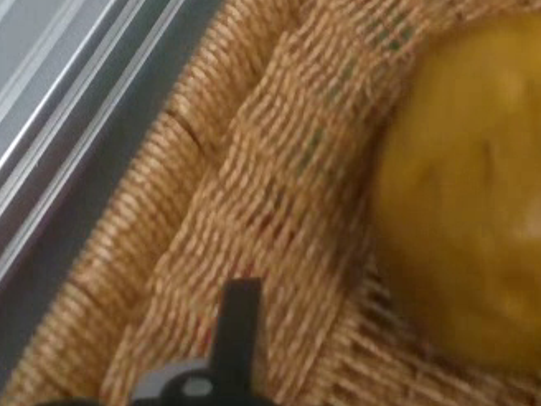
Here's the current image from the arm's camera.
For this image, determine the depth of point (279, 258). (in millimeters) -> It's about 275 mm away.
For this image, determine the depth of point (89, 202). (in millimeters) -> It's about 469 mm away.
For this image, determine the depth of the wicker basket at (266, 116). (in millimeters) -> It's about 265 mm away.
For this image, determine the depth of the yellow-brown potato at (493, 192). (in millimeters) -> It's about 240 mm away.
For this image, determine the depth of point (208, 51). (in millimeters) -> It's about 244 mm away.
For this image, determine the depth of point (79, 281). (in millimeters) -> It's about 228 mm away.
